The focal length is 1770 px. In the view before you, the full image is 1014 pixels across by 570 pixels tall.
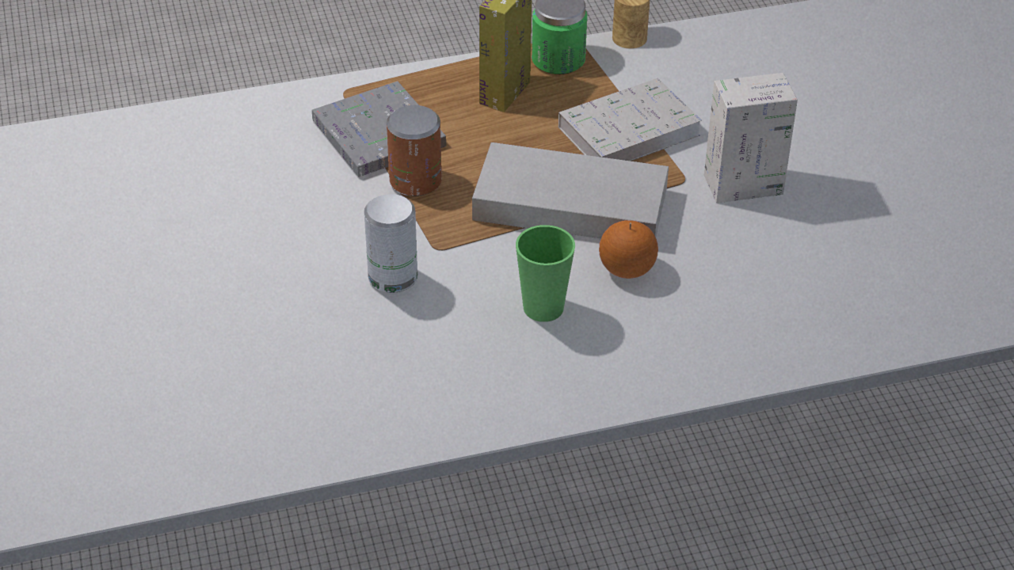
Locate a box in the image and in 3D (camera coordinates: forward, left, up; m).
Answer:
(566,191), at (2.421, -0.082, 0.129)

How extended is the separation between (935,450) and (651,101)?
0.834 metres

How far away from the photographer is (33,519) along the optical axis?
2052 mm

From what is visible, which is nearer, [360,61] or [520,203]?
[520,203]

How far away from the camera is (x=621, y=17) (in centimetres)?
270.4

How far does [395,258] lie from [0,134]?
0.683m

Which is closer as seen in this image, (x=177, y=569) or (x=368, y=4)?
(x=177, y=569)

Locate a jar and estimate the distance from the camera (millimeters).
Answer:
(559, 36), 2627 millimeters

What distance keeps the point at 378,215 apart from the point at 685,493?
2.915 ft

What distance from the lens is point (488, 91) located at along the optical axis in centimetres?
260.2

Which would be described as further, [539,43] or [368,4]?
[368,4]

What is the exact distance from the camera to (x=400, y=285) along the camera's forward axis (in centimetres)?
232.2

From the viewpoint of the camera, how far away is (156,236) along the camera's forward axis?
7.914ft

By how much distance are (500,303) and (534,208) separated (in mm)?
157

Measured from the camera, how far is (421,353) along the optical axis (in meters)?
2.253

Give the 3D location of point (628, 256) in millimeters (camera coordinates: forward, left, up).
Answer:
(2309, -159, 37)

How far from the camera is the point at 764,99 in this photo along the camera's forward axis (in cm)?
237.0

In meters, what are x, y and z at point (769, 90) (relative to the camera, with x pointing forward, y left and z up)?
(2.384, -0.354, 0.262)

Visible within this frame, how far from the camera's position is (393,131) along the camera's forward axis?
2.407 m
